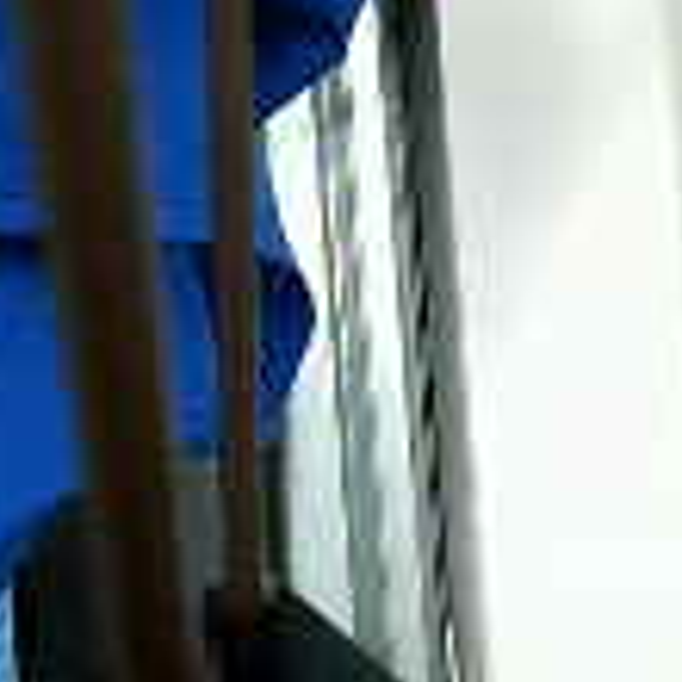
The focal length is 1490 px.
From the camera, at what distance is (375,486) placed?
1.085ft

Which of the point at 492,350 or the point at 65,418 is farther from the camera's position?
the point at 492,350

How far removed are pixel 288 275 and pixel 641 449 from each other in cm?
11.4

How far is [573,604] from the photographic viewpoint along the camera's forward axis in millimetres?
346

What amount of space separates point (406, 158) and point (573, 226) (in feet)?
0.14

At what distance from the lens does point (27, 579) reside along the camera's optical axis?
0.30m

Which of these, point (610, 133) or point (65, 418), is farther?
point (610, 133)

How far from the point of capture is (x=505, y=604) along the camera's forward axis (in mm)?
340

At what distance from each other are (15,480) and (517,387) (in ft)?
0.45

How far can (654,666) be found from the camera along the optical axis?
0.35 meters

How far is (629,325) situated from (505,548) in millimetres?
61

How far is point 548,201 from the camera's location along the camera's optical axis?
351 mm

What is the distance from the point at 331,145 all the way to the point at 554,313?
65 mm

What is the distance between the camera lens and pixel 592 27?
0.36 meters

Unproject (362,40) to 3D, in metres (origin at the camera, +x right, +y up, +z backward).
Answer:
(0.005, 0.067, -0.337)

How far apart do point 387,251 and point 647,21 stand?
0.288ft

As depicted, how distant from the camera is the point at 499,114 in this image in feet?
1.14

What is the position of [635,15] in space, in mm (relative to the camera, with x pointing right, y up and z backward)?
(69, 77, -363)

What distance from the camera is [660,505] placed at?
356 mm

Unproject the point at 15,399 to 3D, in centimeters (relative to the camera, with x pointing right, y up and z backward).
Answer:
(-5.4, -1.0, -24.6)
